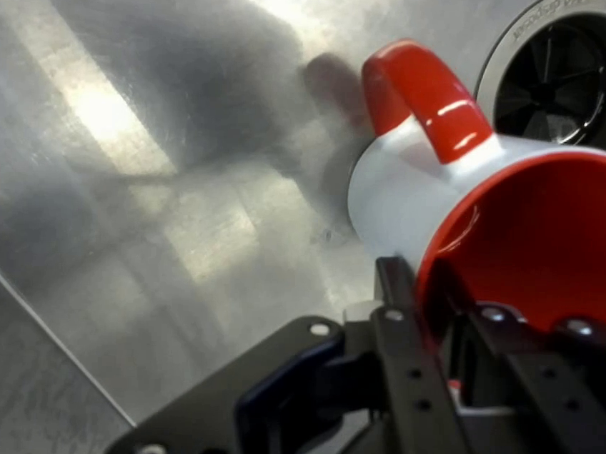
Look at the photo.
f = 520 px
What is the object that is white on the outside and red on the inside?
It is a mug.

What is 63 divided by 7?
63 divided by 7 is 9.

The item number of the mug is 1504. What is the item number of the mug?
The mug's item number is 1504.

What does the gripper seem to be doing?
Handling a mug in a sink

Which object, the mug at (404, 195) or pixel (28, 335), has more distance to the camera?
pixel (28, 335)

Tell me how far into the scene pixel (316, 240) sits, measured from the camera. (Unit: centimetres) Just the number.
27.2

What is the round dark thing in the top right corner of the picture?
It is a sink drain.

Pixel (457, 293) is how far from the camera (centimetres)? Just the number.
14.0

